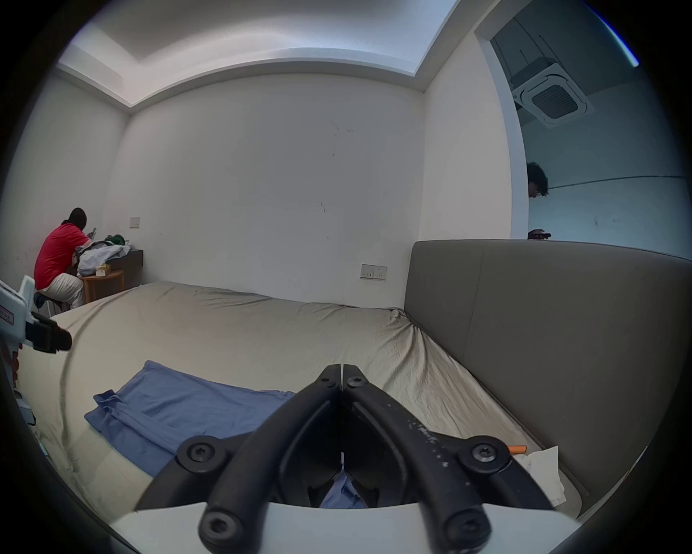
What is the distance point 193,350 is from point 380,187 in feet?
4.559

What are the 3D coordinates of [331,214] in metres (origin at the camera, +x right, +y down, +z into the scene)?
(-0.101, -0.421, 1.320)

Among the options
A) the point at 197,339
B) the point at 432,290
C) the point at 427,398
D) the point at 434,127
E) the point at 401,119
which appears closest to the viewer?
the point at 427,398

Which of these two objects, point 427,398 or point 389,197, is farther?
point 389,197

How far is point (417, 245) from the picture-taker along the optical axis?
125.1 centimetres

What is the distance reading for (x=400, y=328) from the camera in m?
1.085

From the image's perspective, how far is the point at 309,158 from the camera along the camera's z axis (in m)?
1.248

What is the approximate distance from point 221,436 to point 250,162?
1.542 m

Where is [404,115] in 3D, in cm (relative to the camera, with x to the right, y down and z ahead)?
(45.5, -126.2, 123.2)

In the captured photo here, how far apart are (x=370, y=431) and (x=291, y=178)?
1.455 meters

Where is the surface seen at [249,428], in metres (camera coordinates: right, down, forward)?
(-0.212, 0.330, 0.336)

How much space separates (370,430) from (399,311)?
54.50 inches

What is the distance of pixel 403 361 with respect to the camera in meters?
0.717

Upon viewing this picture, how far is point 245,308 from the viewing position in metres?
1.070

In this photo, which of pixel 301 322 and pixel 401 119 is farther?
pixel 401 119

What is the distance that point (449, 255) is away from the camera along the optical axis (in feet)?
2.806

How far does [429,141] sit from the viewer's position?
1.200 m

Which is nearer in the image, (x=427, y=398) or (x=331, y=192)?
(x=427, y=398)

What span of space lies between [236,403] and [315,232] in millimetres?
1116

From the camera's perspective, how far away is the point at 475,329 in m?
0.622

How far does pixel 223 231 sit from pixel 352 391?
1.533 meters

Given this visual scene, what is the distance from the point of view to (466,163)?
810 mm

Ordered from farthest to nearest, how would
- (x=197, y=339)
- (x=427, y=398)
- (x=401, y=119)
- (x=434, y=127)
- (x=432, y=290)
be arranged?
(x=401, y=119) → (x=434, y=127) → (x=432, y=290) → (x=197, y=339) → (x=427, y=398)
